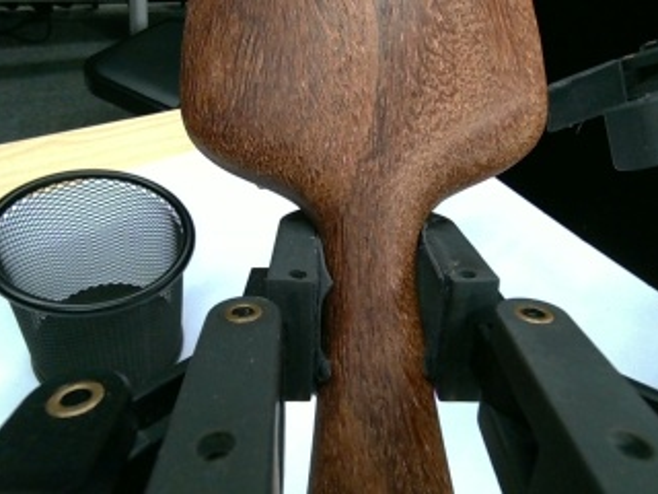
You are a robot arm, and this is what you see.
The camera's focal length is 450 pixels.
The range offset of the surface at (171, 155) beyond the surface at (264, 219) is 2.2 in.
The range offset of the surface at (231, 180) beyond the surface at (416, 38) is 12.1 in.
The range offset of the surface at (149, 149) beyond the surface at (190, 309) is 5.2 in.
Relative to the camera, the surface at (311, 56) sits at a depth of 3.8 in.
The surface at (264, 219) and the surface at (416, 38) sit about 11.6 in from each other.
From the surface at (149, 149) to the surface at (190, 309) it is 8.1 in.
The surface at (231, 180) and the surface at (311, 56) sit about 12.6 in from each other.
